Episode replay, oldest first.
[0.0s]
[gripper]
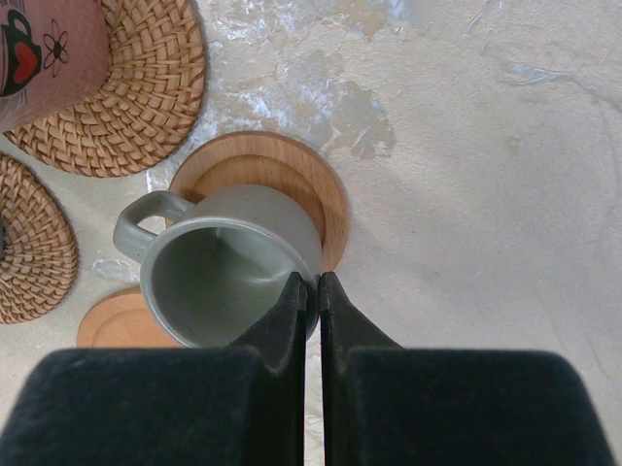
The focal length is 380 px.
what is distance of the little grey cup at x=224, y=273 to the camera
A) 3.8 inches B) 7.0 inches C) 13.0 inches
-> B
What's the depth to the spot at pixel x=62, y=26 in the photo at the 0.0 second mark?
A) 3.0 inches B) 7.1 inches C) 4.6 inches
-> C
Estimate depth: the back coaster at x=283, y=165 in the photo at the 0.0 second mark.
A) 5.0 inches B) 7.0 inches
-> B
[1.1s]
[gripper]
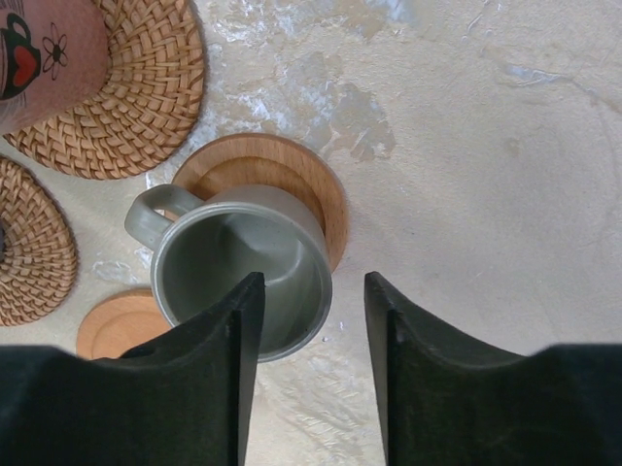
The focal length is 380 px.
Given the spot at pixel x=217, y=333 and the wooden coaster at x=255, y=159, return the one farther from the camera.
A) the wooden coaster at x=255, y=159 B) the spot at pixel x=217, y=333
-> A
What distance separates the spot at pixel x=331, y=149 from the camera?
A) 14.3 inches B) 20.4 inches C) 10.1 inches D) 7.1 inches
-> D
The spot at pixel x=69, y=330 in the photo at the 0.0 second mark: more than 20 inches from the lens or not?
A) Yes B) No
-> B
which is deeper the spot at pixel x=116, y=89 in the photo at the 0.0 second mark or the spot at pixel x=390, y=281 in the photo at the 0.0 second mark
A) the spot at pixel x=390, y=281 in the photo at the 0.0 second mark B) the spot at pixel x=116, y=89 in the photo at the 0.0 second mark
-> A
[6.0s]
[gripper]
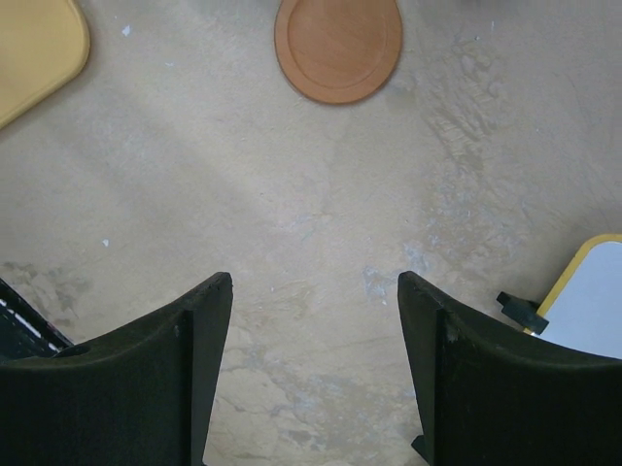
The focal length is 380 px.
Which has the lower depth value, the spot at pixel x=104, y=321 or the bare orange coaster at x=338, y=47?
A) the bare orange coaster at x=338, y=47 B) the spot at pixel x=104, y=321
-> A
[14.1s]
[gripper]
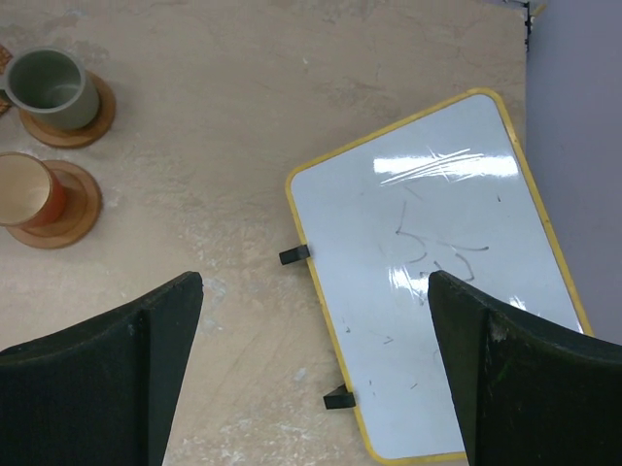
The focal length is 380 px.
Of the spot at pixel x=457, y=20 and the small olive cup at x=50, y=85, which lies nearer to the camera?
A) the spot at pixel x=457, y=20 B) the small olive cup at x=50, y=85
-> B
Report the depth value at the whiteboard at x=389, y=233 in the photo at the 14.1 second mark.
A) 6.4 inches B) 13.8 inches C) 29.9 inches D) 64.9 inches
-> B
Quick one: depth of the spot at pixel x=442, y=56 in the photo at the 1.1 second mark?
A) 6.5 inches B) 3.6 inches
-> A
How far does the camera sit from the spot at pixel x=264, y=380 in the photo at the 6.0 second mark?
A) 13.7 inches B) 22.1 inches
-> A
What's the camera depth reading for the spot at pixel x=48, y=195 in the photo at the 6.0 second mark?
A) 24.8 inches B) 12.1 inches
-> B
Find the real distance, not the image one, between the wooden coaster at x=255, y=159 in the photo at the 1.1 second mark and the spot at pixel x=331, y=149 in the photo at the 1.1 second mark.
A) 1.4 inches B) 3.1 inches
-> A
